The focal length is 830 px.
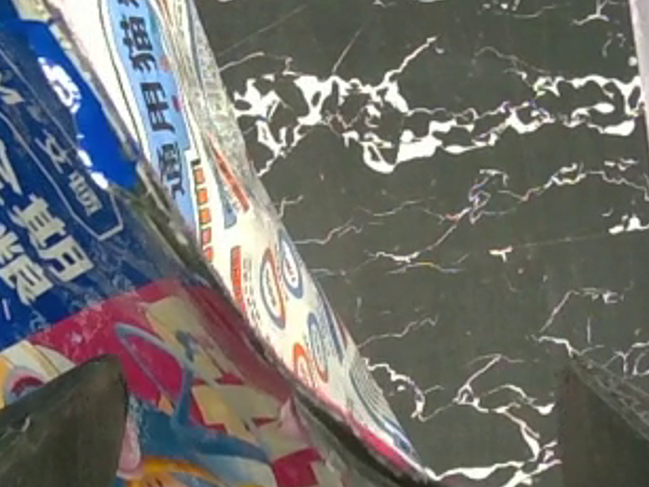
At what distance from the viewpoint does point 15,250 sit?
19.0 cm

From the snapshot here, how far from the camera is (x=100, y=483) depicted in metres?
0.132

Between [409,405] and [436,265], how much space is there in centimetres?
8.3

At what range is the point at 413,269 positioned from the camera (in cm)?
48.1

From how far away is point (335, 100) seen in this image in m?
0.467

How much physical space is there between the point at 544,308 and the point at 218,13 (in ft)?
0.861

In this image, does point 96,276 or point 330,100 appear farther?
point 330,100

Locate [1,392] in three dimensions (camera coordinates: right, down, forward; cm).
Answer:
(-9.4, 4.4, 24.2)

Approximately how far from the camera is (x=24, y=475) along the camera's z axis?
0.331 ft

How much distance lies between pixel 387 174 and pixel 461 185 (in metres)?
0.050

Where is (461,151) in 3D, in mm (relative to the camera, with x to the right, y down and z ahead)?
(83, -55, 499)

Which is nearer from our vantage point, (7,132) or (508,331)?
(7,132)

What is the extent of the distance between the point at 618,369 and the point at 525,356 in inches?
2.97

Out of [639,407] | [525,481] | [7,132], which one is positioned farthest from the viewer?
[525,481]

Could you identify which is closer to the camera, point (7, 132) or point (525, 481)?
point (7, 132)

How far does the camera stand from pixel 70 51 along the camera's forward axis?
11.0 centimetres

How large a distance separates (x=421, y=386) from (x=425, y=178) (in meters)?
0.121

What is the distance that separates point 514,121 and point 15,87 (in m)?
0.413

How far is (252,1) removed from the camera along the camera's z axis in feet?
1.481

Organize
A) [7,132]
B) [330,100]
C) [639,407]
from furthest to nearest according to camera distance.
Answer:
1. [330,100]
2. [7,132]
3. [639,407]

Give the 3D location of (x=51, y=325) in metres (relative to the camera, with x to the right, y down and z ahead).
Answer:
(-0.066, 0.020, 0.202)

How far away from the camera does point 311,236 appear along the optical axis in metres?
0.458

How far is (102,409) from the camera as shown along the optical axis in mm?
133
